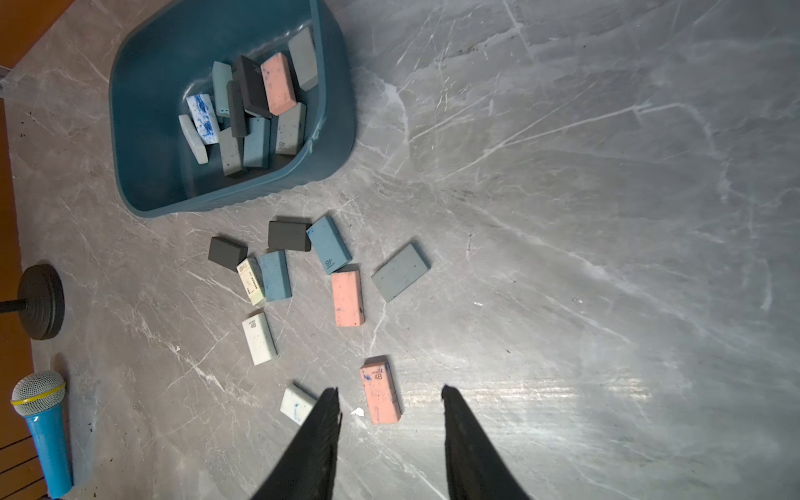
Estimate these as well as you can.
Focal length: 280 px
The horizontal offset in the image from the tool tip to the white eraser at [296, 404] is 92 millimetres left.
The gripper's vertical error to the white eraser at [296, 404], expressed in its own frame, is 158 millimetres down.
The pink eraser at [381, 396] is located 155 millimetres from the end effector's fingertips.
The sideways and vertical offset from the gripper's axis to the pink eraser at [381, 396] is 10 millimetres left and 123 millimetres down.
